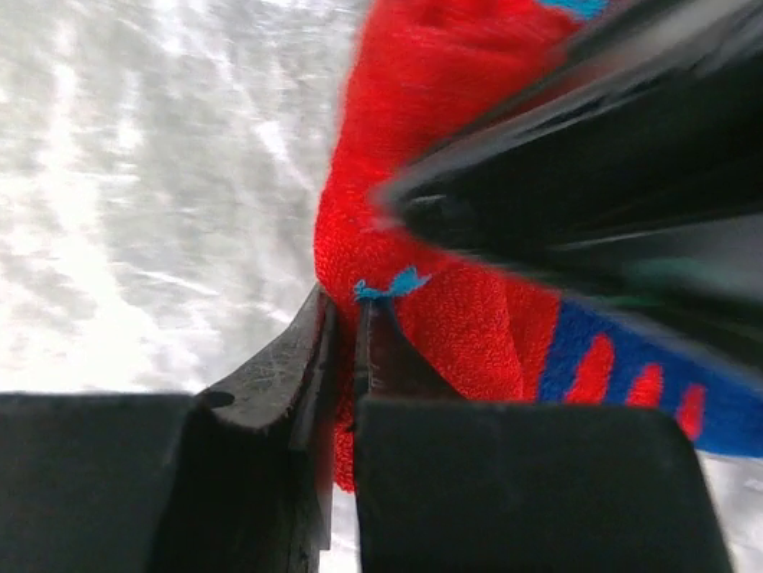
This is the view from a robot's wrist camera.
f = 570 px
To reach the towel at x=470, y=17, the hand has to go right.
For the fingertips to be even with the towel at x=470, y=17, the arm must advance 1.5 in.
